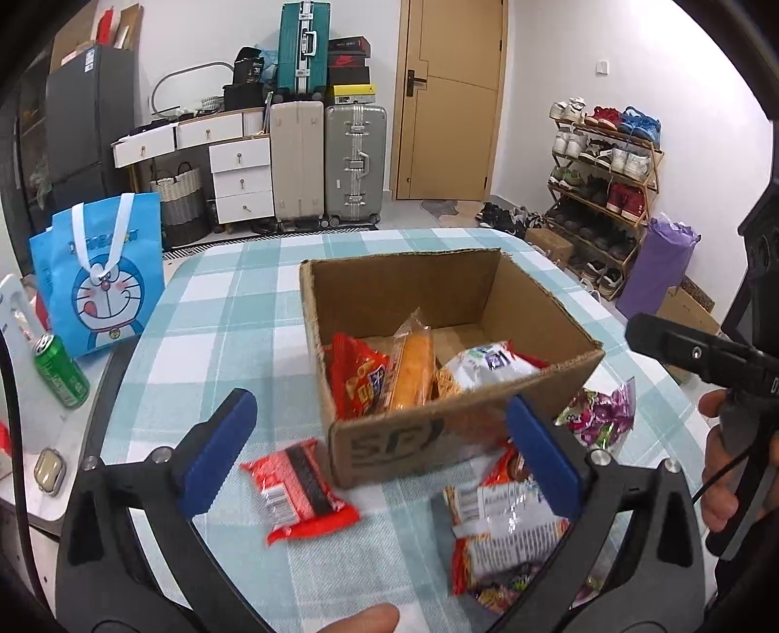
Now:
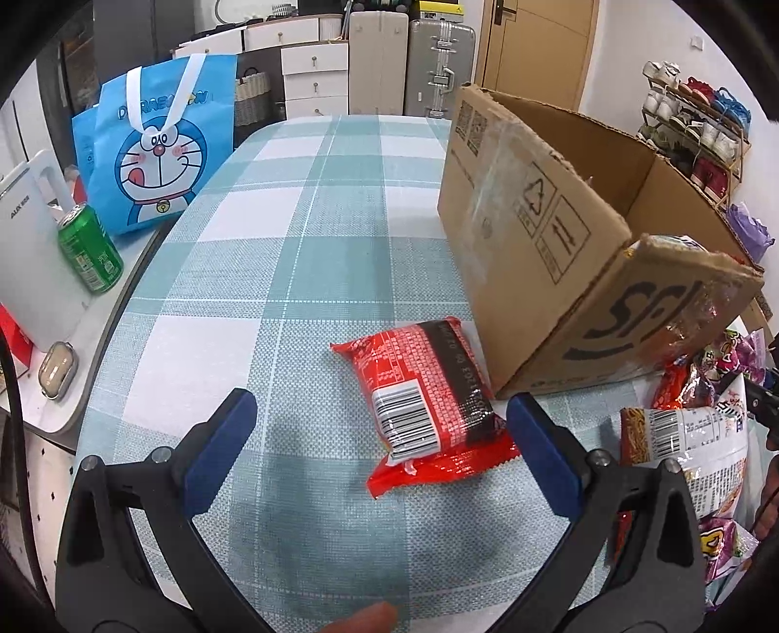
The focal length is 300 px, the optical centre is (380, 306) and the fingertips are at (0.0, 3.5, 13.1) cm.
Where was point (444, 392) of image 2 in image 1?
[298, 489]
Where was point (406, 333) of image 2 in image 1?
[276, 456]
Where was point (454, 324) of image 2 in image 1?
[310, 445]
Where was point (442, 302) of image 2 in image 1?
[310, 424]
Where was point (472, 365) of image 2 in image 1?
[315, 472]
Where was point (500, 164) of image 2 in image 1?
[312, 343]
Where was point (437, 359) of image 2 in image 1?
[294, 470]
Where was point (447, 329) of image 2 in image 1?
[300, 451]
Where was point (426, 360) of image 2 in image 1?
[287, 471]
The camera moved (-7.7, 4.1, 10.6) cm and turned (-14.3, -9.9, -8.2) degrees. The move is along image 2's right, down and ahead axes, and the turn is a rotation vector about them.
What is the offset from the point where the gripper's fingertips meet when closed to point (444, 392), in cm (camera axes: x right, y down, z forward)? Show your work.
Match in image 1: (298, 489)
Lens distortion: too large to triangulate
Depth ≈ 13.1 cm
Right of the camera ≈ 2.9 cm
Down from the camera ≈ 3.9 cm
From the fingertips = (right, down, depth) − fingertips = (2.9, 3.9, 13.1) − (0.0, 3.5, 13.1) = (2.9, 0.4, 0.0) cm
If I closed now, would that point be between the fingertips? maybe
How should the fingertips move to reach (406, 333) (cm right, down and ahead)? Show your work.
Match in image 1: (276, 456)
Lens distortion: too large to triangulate
Depth ≈ 15.5 cm
Right of the camera = (x − centre x) × depth ÷ focal length = (406 − 380) × 15.5 ÷ 300 = 1.3 cm
Down from the camera = (y − centre y) × depth ÷ focal length = (333 − 306) × 15.5 ÷ 300 = 1.4 cm
From the fingertips = (right, down, depth) − fingertips = (1.3, 1.4, 15.5) − (0.0, 3.5, 13.1) = (1.3, -2.1, 2.4) cm
If I closed now, would that point be between the fingertips? no
